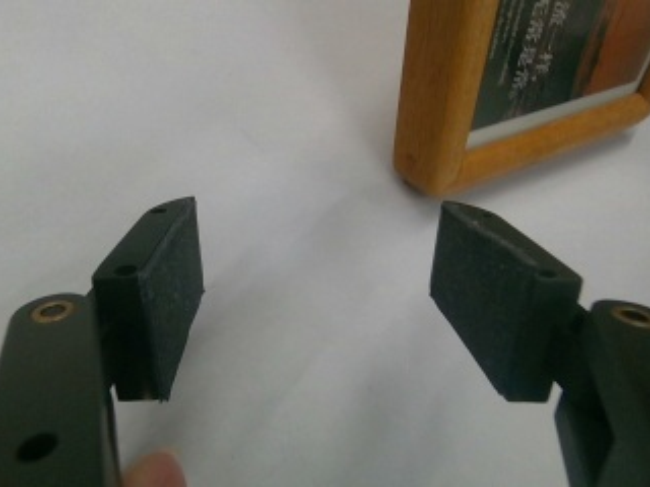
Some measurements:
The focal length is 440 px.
Prompt: So how far away from us is the surface at [539, 138] in this picture?
A. 0.085 meters
B. 0.286 meters
C. 0.156 meters
D. 0.523 meters
Response: C.

Prompt: Range to the surface at [417, 341]?
A. 0.029 meters
B. 0.130 meters
C. 0.078 meters
D. 0.047 meters
Response: B.

Prompt: The surface at [539, 138] from the surface at [340, 27], distance?
A. 0.187 meters
B. 0.096 meters
Response: B.

Prompt: Which has the lower depth value, the surface at [340, 27] or the surface at [191, 266]?
A. the surface at [191, 266]
B. the surface at [340, 27]
Response: A.

Prompt: Depth ordering question: the surface at [362, 356] in front of the surface at [179, 459] relative to the camera?
A. Yes
B. No
Response: B.

Prompt: How far apart, point to point, are the surface at [179, 459] and the surface at [191, 266]?
A. 0.076 meters
B. 0.046 meters
Response: B.

Prompt: How far away does the surface at [51, 185] sit from the point where this was shot?
A. 0.125 meters
B. 0.087 meters
Response: A.

